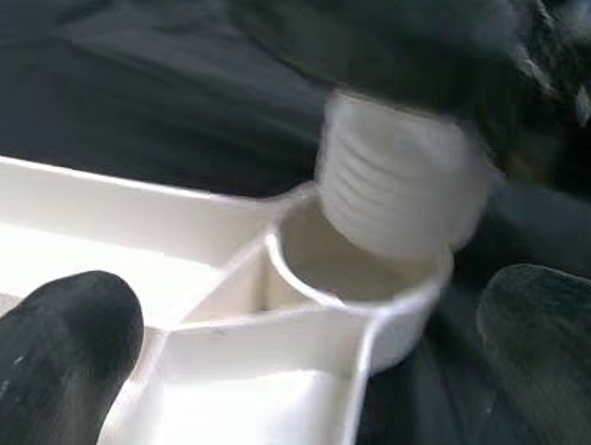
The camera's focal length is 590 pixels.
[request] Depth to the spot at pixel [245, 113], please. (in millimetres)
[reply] The spot at pixel [245, 113] appears at a camera distance of 287mm.
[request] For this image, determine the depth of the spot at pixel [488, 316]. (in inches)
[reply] Relative to the camera, the spot at pixel [488, 316] sits at a depth of 3.9in.
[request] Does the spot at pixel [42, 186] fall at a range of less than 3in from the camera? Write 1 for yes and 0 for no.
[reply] 0
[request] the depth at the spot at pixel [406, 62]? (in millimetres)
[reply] The spot at pixel [406, 62] has a depth from the camera of 107mm.
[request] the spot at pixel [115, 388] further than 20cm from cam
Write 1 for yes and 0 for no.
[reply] 0
